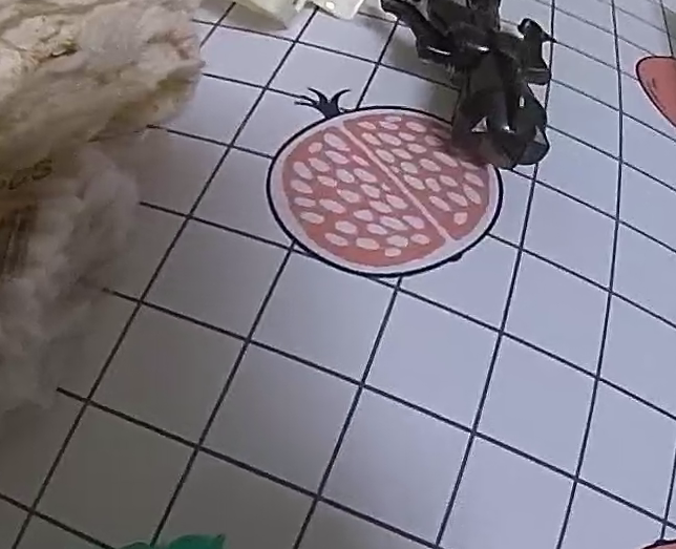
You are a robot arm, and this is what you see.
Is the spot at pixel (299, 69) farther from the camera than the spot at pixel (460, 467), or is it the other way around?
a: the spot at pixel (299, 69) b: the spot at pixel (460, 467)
a
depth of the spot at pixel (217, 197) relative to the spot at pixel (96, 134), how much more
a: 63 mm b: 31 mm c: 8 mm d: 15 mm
b
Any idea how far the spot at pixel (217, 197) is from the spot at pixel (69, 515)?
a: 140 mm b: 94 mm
b
